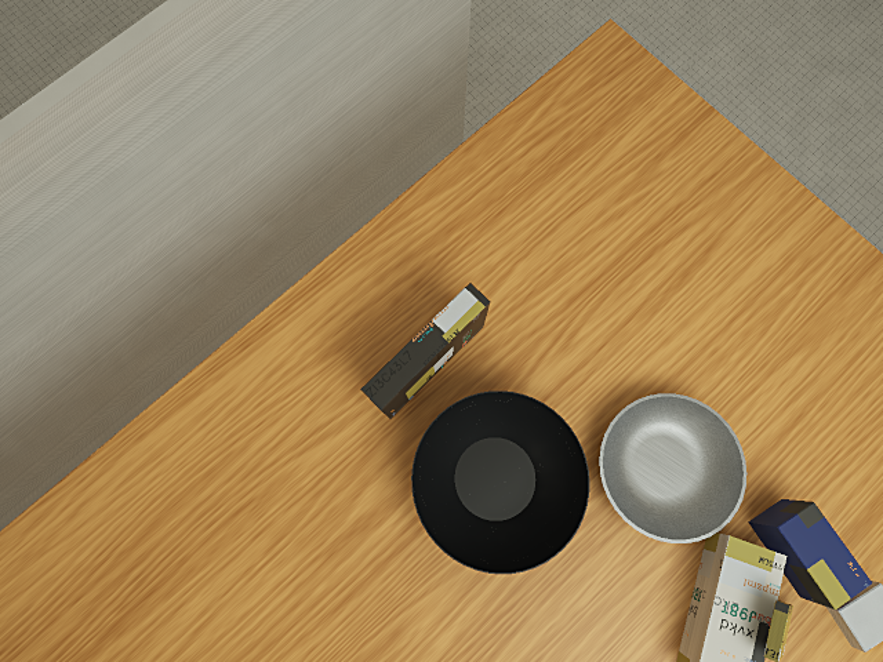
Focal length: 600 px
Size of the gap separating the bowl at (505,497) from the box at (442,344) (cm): 3.4
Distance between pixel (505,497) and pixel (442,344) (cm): 16.4
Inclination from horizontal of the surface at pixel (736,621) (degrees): 0
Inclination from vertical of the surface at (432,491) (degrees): 38
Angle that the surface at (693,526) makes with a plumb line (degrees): 41
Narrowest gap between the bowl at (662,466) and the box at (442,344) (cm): 15.0
